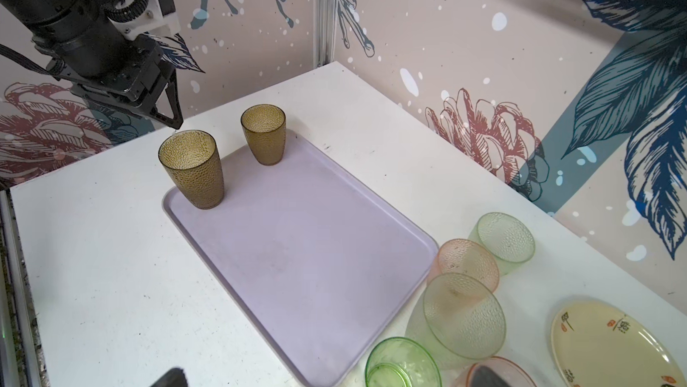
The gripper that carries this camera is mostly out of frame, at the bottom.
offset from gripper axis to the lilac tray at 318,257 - Left 1 cm; down 16 cm.
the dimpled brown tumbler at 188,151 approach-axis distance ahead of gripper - 38 cm.
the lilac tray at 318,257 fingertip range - 33 cm.
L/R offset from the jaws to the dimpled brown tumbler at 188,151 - Left 21 cm.
